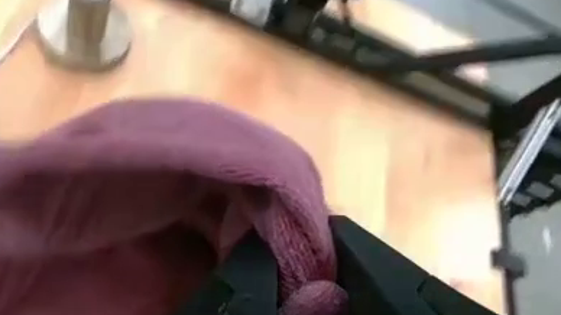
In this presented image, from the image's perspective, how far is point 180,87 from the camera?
0.526 metres

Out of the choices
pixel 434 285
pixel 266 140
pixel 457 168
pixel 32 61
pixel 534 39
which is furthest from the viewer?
pixel 457 168

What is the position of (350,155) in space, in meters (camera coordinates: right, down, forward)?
(0.087, -0.003, 0.593)

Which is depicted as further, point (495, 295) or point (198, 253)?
point (495, 295)

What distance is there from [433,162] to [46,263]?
590 millimetres

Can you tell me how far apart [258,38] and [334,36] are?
110mm

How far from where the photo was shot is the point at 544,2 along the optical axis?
2.801 m

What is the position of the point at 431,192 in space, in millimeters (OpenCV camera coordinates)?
(198, 46, 626)

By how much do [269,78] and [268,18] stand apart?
8.3 cm

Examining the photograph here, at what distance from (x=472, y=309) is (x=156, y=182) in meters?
0.073

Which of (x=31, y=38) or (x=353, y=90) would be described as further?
(x=353, y=90)

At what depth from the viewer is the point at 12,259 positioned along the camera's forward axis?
12.7cm

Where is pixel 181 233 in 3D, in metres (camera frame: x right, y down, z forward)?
(-0.026, 0.020, 0.123)

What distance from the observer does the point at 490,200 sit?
0.670m

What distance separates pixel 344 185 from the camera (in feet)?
1.870

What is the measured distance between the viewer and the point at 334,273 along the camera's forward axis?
3.66 inches

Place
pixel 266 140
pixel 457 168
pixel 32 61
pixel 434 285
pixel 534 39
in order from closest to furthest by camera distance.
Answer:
pixel 434 285 < pixel 266 140 < pixel 32 61 < pixel 534 39 < pixel 457 168

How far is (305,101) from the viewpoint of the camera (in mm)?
597

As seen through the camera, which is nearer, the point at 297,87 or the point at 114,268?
the point at 114,268

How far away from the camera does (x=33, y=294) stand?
5.22 inches

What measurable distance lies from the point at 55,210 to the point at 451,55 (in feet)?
1.940

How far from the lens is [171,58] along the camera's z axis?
1.758 ft

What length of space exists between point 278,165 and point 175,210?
3.6cm
